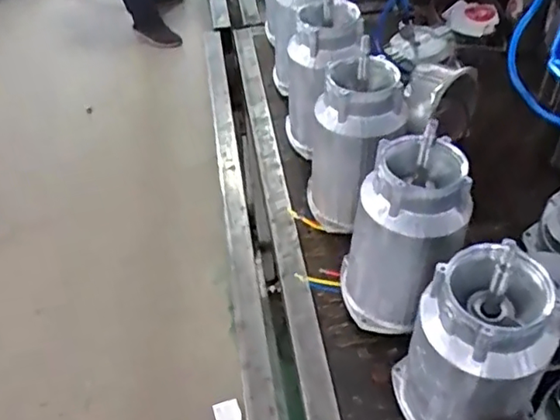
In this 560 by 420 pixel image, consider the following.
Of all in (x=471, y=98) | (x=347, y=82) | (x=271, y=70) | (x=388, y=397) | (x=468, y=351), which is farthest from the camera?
(x=271, y=70)

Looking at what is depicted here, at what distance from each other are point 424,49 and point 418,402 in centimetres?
66.6

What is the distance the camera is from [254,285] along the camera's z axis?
0.785 meters

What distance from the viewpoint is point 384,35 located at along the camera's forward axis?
116.2cm

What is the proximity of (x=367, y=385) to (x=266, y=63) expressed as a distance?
67.2cm

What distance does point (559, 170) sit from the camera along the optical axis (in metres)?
0.951

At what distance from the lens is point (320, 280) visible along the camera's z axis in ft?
2.532

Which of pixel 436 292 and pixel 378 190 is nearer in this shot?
pixel 436 292

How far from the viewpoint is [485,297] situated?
0.541 metres

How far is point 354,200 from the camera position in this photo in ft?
2.525

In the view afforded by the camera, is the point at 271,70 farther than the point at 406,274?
Yes

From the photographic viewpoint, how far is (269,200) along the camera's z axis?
0.927m

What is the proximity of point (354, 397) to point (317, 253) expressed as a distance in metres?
0.221

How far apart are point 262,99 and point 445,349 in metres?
0.661

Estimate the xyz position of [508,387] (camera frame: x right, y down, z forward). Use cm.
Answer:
(20.1, 15.7, 52.6)

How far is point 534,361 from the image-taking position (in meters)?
0.508

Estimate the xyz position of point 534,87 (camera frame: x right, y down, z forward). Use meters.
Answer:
(0.455, -0.220, 1.071)

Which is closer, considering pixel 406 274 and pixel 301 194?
pixel 406 274

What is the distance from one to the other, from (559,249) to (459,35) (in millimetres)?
482

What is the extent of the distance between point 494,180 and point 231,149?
44.3 centimetres

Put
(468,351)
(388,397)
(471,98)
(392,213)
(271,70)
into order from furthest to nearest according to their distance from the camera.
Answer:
(271,70)
(471,98)
(388,397)
(392,213)
(468,351)

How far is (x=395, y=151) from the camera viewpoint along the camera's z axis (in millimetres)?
650

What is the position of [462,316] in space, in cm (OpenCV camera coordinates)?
(15.5, 9.0, 50.6)
